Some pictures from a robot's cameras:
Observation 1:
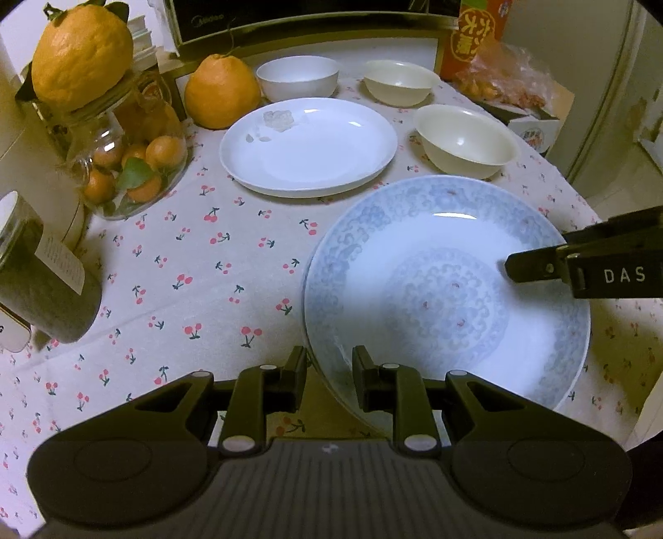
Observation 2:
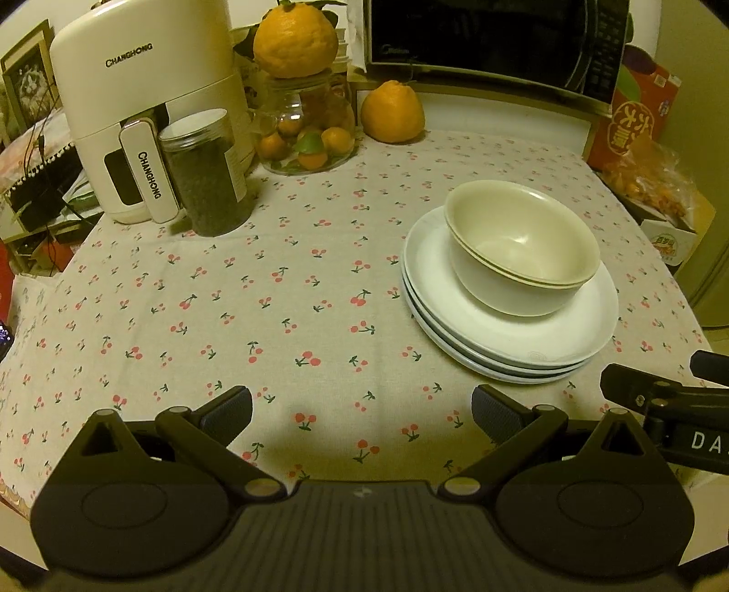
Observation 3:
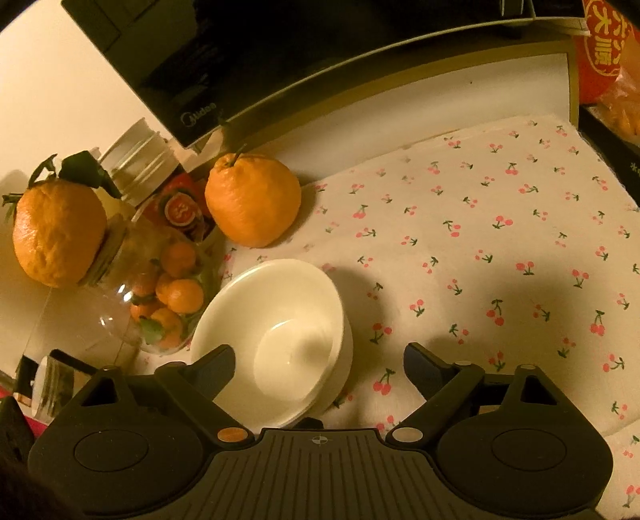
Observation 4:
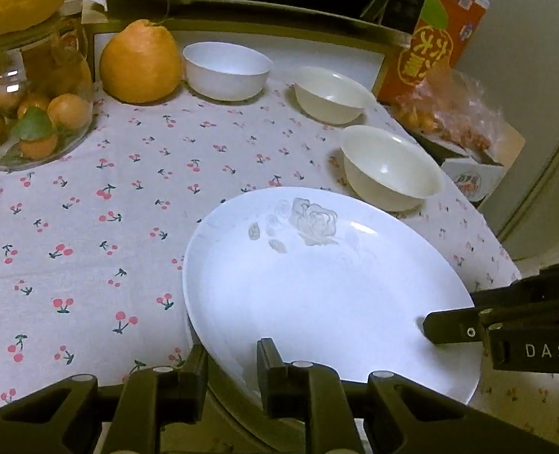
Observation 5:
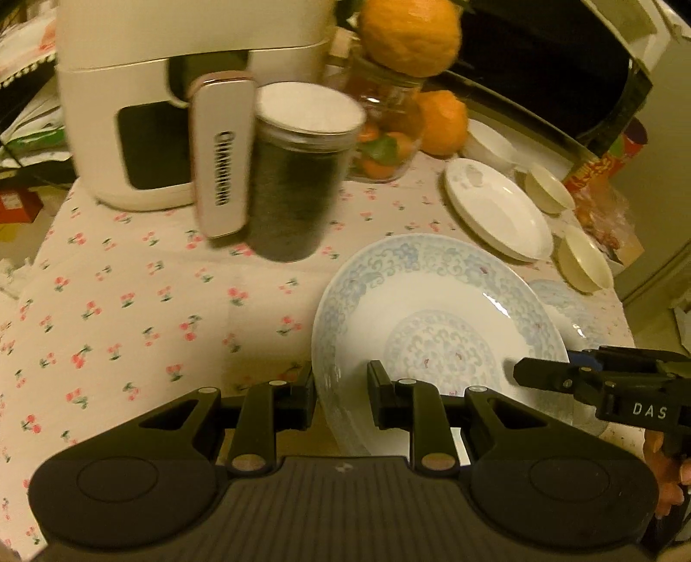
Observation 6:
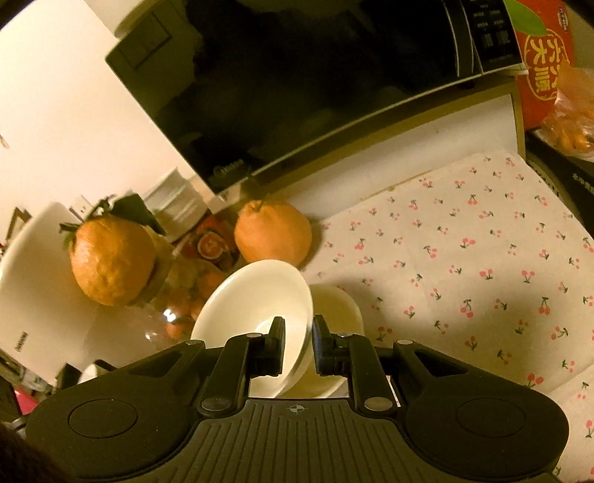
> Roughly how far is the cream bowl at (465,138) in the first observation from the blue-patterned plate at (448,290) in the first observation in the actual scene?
21.6 cm
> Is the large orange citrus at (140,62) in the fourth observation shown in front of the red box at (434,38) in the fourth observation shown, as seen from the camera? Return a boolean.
true
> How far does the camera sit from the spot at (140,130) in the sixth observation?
48.6 cm
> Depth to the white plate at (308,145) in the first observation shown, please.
30.2 cm
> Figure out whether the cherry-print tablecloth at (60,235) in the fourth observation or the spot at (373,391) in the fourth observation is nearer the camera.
the spot at (373,391) in the fourth observation
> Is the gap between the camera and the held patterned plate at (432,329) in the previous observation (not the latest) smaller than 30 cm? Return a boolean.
true
